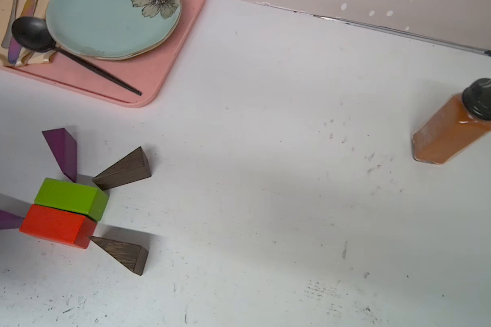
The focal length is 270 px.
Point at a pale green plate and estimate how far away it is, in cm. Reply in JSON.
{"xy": [114, 7], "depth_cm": 43.2}
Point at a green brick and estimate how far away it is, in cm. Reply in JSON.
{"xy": [63, 195], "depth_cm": 29.5}
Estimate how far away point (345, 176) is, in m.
0.355
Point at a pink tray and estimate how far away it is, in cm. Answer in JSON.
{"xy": [144, 71], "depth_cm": 39.7}
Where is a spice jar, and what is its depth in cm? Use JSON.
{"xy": [466, 118], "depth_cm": 29.2}
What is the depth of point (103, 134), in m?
0.359
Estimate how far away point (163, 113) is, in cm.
37.7
